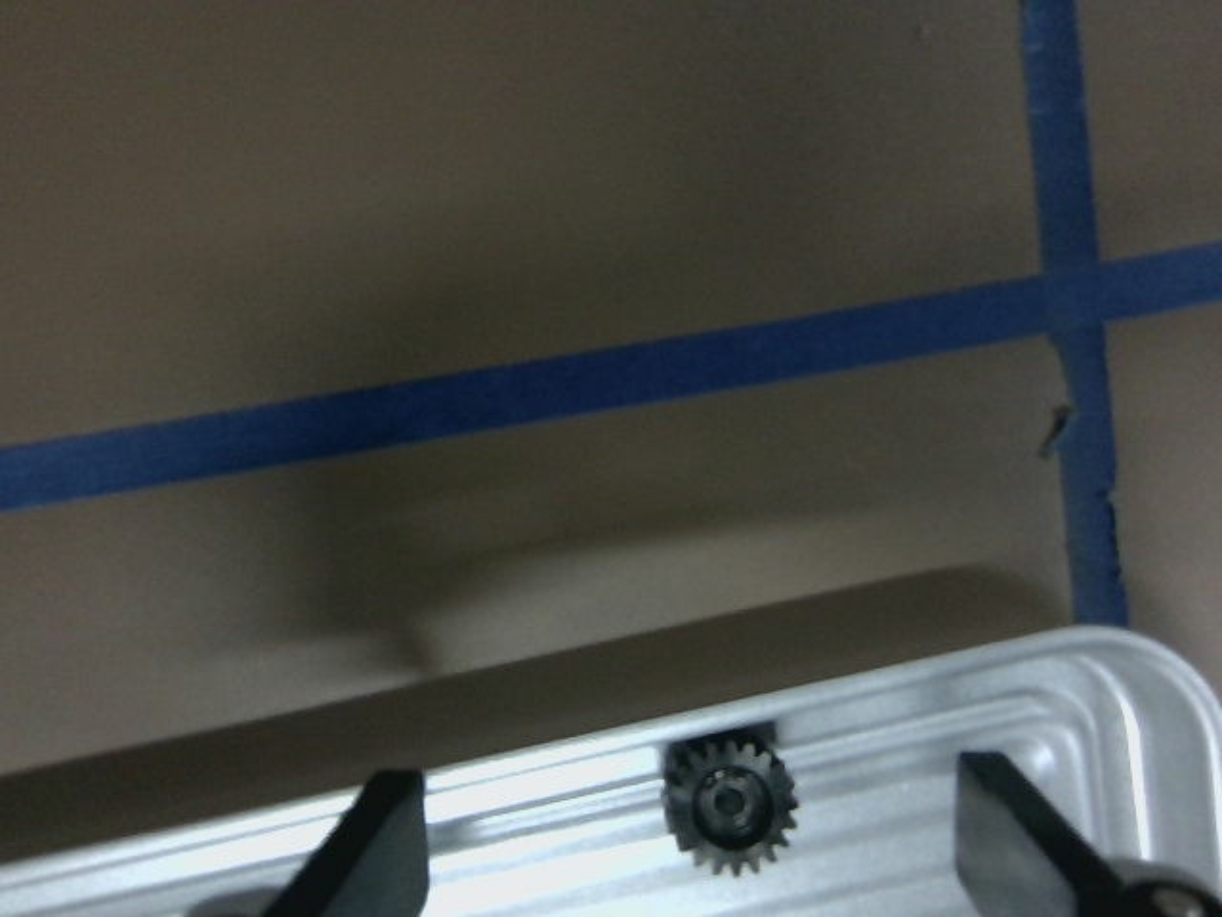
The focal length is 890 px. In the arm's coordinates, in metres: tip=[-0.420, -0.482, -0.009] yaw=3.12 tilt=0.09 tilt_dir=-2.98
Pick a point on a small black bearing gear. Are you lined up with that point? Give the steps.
Small black bearing gear: pixel (728, 793)
Spot straight below the gripper: (680, 778)
Offset right in the picture ~ 0.006 m
Offset up in the picture ~ 0.004 m
Picture right, in the arm's axes = (cos(yaw), sin(yaw)) = (cos(3.12), sin(3.12)) = (-1.000, 0.022)
Picture up, in the arm's axes = (-sin(yaw), cos(yaw)) = (-0.022, -1.000)
Move = offset right * picture right + offset up * picture up = 0.006 * (-1.000, 0.022) + 0.004 * (-0.022, -1.000) = (-0.006, -0.004) m
Target = tip + move = (-0.420, -0.482) + (-0.006, -0.004) = (-0.426, -0.486) m
Length of the move = sqrt((-0.006)**2 + (-0.004)**2) = 0.007 m
Lined up (within 0.02 m)? 0.007 < 0.02, so yes
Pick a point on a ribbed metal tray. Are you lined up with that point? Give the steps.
Ribbed metal tray: pixel (554, 830)
Spot straight below the gripper: (680, 778)
Offset right in the picture ~ -0.022 m
Offset up in the picture ~ -0.005 m
Picture right, in the arm's axes = (cos(yaw), sin(yaw)) = (cos(3.12), sin(3.12)) = (-1.000, 0.022)
Picture up, in the arm's axes = (-sin(yaw), cos(yaw)) = (-0.022, -1.000)
Move = offset right * picture right + offset up * picture up = -0.022 * (-1.000, 0.022) + (-0.005) * (-0.022, -1.000) = (0.022, 0.005) m
Target = tip + move = (-0.420, -0.482) + (0.022, 0.005) = (-0.398, -0.477) m
Length of the move = sqrt(0.022**2 + 0.005**2) = 0.023 m
Lined up (within 0.02 m)? 0.023 >= 0.02, so no
